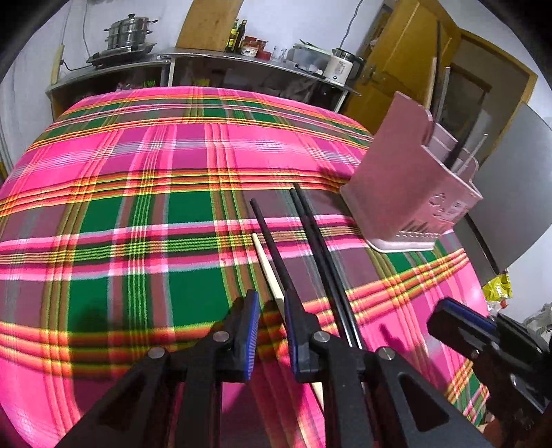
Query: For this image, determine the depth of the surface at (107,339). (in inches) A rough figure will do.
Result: About 3 inches
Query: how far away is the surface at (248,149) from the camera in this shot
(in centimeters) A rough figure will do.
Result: About 23 centimeters
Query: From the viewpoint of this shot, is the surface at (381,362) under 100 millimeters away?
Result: Yes
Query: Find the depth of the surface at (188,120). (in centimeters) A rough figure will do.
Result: About 24 centimeters
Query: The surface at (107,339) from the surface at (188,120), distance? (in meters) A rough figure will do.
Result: About 0.28 meters
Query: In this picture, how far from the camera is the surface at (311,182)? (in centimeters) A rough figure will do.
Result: About 23 centimeters
